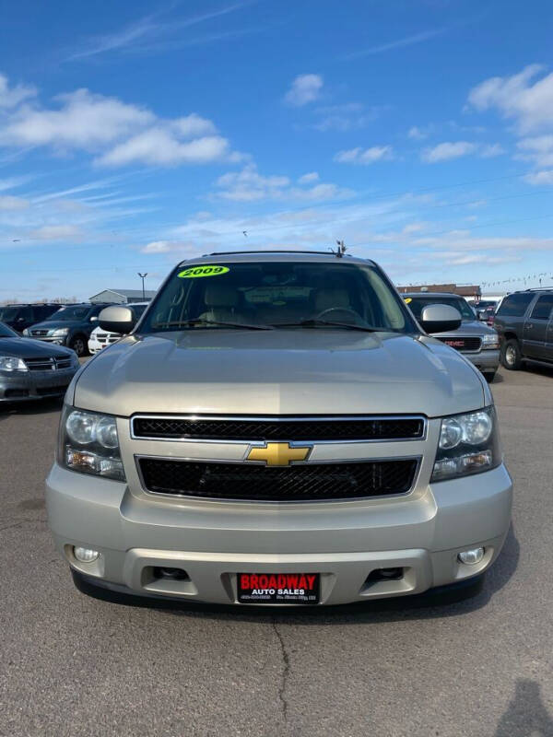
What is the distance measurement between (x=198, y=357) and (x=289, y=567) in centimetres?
105

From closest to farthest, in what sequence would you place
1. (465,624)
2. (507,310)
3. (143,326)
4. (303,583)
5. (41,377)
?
1. (303,583)
2. (465,624)
3. (143,326)
4. (41,377)
5. (507,310)

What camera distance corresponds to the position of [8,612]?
301cm

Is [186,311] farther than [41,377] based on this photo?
No

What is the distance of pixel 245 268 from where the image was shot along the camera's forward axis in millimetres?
4355

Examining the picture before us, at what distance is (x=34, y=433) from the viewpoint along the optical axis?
750 centimetres

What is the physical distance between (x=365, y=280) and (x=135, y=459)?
2404 mm

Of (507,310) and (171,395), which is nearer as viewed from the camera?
(171,395)

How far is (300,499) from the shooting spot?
242 cm

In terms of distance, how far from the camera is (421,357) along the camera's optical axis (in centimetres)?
291

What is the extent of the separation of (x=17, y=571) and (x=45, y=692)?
1.20m

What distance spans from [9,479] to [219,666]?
361cm

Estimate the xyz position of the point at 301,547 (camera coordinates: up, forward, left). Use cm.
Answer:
(-68, 231, -10)

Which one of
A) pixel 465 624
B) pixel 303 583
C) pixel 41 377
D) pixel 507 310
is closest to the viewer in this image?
pixel 303 583

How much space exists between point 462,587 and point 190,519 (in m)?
1.18

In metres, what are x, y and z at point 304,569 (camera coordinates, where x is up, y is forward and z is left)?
(-0.77, 2.32, -0.11)

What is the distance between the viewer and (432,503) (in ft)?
7.91

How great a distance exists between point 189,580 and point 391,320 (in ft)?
7.20

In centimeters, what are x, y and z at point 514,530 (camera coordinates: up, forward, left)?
(-108, 404, -159)

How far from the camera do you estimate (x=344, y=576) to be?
234 cm

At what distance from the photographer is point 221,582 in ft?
7.75

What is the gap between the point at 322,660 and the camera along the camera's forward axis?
261 cm

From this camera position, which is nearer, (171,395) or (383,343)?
(171,395)
